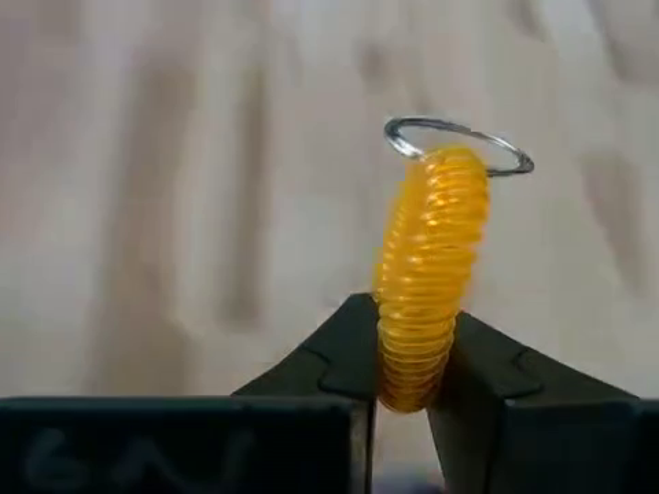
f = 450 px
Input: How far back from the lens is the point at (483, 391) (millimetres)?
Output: 61 mm
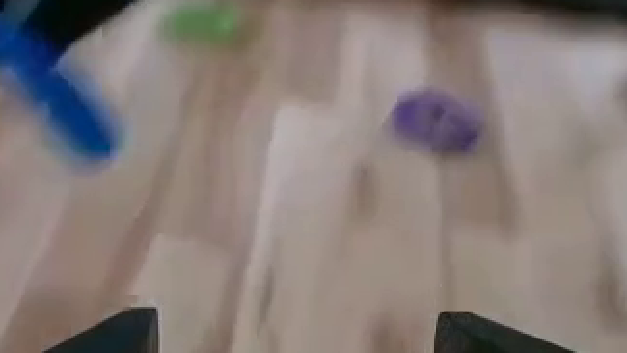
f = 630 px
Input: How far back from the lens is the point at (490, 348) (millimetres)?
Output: 93 mm
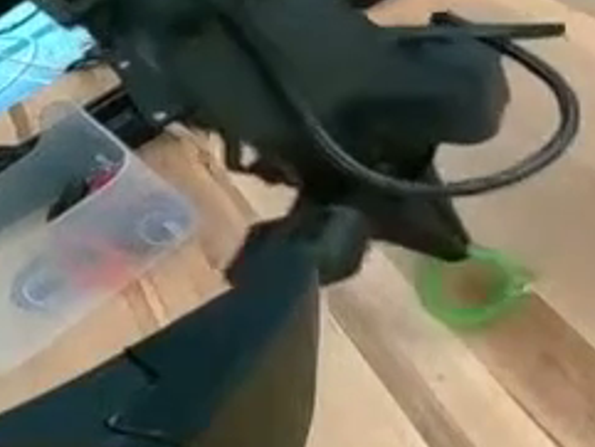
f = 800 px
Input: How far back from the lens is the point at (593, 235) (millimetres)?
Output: 404 mm
